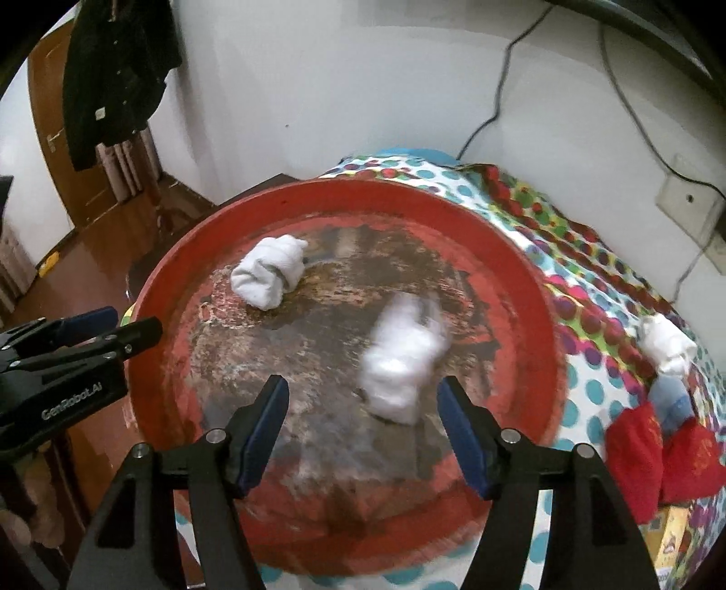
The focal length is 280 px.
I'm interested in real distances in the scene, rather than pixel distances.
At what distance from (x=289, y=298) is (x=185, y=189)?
1839 mm

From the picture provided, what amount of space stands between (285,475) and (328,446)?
3.3cm

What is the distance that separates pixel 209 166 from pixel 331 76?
0.913 m

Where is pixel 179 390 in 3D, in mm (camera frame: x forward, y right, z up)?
(171, -135, -60)

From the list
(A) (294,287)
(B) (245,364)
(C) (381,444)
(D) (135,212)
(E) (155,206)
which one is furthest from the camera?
(D) (135,212)

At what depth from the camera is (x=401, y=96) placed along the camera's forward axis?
360 mm

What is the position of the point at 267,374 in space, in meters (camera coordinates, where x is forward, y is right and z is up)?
(0.185, -0.066, -0.045)

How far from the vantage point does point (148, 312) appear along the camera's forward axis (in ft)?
0.584

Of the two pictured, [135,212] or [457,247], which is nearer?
[457,247]

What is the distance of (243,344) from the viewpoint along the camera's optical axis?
19.9 cm

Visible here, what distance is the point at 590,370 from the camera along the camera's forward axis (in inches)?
7.19

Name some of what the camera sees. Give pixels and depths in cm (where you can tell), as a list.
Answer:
- crumpled clear plastic bag (399, 363)
- big worn red round tray (150, 295): 18.3 cm
- rolled white sock (270, 272): 19.9 cm
- socket (690, 199)

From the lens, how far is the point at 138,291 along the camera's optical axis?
0.424 m

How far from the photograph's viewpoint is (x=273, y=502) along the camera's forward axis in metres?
0.131

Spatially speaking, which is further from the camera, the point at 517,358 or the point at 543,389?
the point at 517,358

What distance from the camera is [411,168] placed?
0.332 meters

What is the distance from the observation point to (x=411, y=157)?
1.155 feet

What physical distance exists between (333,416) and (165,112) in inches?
71.97
